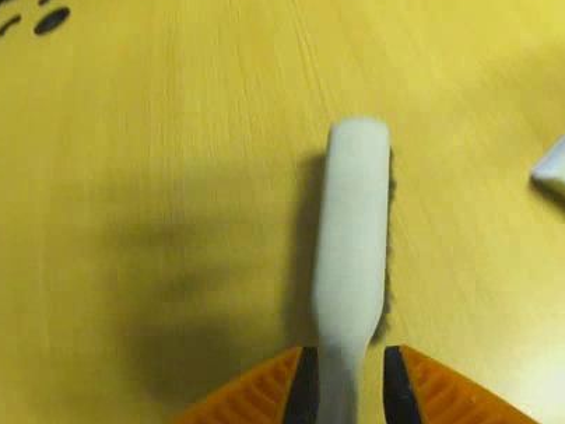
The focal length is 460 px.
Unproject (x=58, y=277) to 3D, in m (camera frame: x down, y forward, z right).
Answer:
(0.055, 0.279, -0.155)

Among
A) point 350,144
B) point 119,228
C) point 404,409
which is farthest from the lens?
point 119,228

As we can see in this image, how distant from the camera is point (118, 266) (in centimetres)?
27.3

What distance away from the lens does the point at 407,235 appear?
0.786ft

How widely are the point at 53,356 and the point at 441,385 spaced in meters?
0.252

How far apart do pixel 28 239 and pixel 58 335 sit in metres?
0.084

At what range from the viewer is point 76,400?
24.6cm

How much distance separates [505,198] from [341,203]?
0.110 meters

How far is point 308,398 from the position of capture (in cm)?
11.6

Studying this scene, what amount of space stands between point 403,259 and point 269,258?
0.075m

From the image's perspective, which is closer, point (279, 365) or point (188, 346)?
point (279, 365)

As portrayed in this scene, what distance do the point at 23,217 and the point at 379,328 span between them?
268 mm

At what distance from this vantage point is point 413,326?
0.725 ft

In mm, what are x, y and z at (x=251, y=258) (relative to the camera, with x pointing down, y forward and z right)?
(30, 256, -18)

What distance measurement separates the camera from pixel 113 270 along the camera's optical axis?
0.272m

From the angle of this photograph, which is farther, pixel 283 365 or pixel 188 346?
pixel 188 346

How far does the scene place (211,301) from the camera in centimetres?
25.1

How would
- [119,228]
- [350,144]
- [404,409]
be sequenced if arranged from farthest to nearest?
1. [119,228]
2. [350,144]
3. [404,409]

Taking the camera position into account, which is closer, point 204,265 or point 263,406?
point 263,406

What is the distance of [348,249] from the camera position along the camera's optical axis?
18.3 centimetres

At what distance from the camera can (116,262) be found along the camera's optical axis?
10.79 inches

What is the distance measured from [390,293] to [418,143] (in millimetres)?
104

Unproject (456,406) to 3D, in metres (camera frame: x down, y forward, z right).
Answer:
(0.061, 0.103, 0.044)
